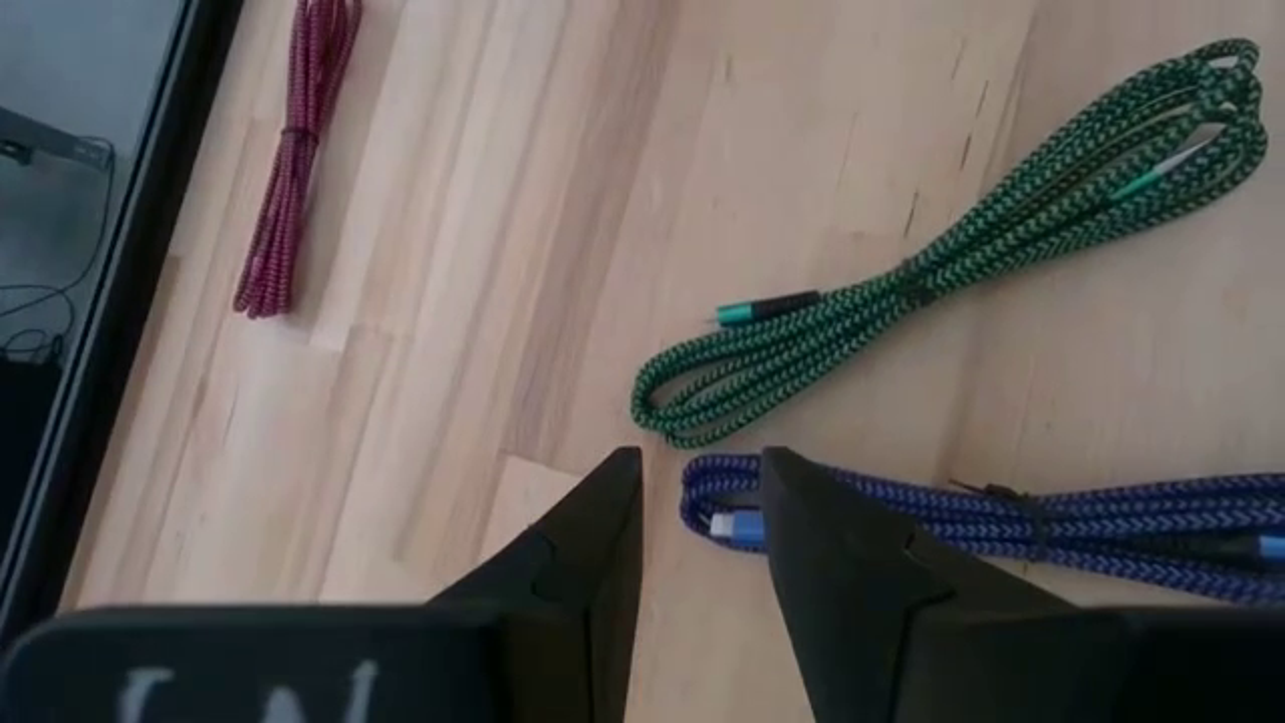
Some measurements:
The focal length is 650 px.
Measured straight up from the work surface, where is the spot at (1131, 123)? ~1.5 centimetres.
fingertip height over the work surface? ~8.2 centimetres.
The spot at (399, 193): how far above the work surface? ~0.0 centimetres.
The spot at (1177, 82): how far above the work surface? ~1.9 centimetres.
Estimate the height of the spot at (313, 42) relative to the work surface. ~1.6 centimetres.
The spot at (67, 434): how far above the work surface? ~1.6 centimetres.
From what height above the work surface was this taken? ~18.7 centimetres.
